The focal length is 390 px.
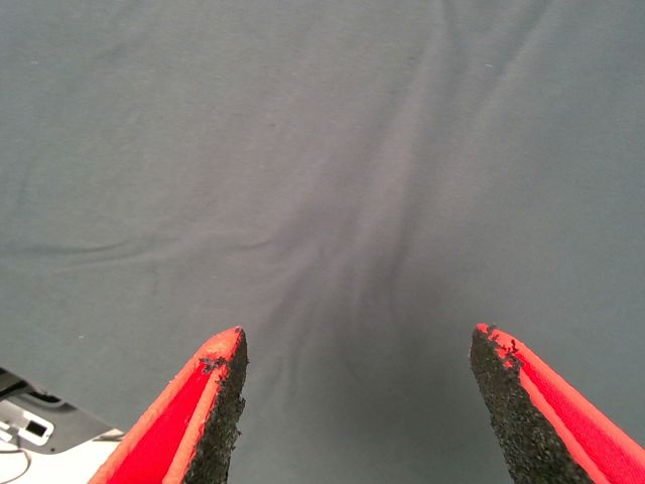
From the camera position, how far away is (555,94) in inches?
7.40

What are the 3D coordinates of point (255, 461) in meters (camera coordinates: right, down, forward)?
(-0.040, 0.121, 0.221)

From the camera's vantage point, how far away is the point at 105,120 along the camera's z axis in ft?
0.607

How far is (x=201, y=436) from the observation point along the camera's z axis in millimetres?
65

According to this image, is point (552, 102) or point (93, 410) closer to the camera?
point (552, 102)

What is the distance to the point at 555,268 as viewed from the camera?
8.04 inches

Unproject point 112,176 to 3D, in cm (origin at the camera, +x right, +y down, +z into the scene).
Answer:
(-10.5, -3.6, 19.0)

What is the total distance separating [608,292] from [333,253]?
150 millimetres

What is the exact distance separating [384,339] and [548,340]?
91mm

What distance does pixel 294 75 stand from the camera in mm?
184

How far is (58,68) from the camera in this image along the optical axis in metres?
0.180

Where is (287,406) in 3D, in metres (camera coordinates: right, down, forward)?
(-0.021, 0.087, 0.215)

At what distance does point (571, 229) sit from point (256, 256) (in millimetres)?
164

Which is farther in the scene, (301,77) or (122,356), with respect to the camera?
(122,356)

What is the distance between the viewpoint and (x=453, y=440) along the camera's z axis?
22.0 centimetres

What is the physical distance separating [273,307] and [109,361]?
9.4 centimetres

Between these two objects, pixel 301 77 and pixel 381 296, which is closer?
pixel 301 77

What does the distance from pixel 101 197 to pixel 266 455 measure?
166mm

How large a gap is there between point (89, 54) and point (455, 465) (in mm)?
288

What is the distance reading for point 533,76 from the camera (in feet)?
0.611

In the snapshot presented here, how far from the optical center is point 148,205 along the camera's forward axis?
0.634 feet
